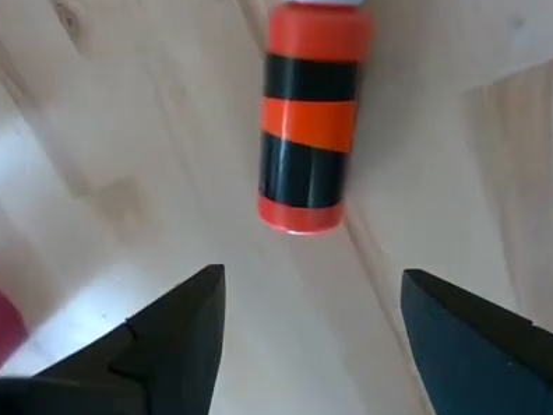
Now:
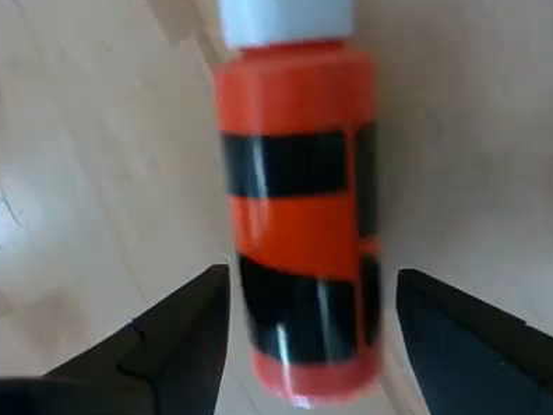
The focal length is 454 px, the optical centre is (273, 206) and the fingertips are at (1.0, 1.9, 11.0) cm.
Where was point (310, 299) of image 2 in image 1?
[305, 167]
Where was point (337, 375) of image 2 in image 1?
[313, 217]
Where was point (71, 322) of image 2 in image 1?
[136, 203]
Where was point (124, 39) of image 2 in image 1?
out of view
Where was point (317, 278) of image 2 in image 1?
[312, 155]
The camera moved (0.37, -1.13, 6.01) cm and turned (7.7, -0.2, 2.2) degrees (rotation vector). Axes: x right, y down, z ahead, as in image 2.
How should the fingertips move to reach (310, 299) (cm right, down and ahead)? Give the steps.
Same point in image 1: (305, 167)
Lens distortion: small
With the camera's turn undone = (305, 167) rotated by (-7.7, 0.2, -2.2) degrees = (306, 227)
Disparity in y = 227 - 299 = -72 px
Pixels from centre = 227 - 206 = 21 px
Depth = (focal length * move down - pixels from centre * move ahead) / disparity = (454 * (-1.13) - 21 * 6.01) / (-72) = (-513.02 - 126.21) / (-72) = -639.23 / (-72) = 8.9 cm
Right of the camera = (x - centre x) * depth / focal length = (310 - 273) * 8.9 / 454 = 0.7 cm
Down from the camera = (y - centre y) * depth / focal length = (299 - 206) * 8.9 / 454 = 1.8 cm
Offset = (right, down, depth) - fingertips = (0.7, 1.8, 8.9) - (1.0, 1.9, 11.0) = (-0.3, -0.1, -2.1) cm
Is that point where the fingertips would close? yes
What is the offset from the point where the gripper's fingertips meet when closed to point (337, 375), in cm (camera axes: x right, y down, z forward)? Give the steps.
Same point in image 1: (313, 217)
Lens distortion: small
With the camera's turn undone = (313, 217) rotated by (-7.7, 0.2, -2.2) degrees = (317, 277)
Disparity in y = 277 - 375 = -98 px
Pixels from centre = 277 - 206 = 71 px
Depth = (focal length * move down - pixels from centre * move ahead) / disparity = (454 * (-1.13) - 71 * 6.01) / (-98) = (-513.02 - 426.71) / (-98) = -939.73 / (-98) = 9.6 cm
Right of the camera = (x - centre x) * depth / focal length = (337 - 273) * 9.6 / 454 = 1.4 cm
Down from the camera = (y - centre y) * depth / focal length = (375 - 206) * 9.6 / 454 = 3.6 cm
Offset = (right, down, depth) - fingertips = (1.4, 3.6, 9.6) - (1.0, 1.9, 11.0) = (0.4, 1.7, -1.4) cm
Is that point where the fingertips would close? maybe
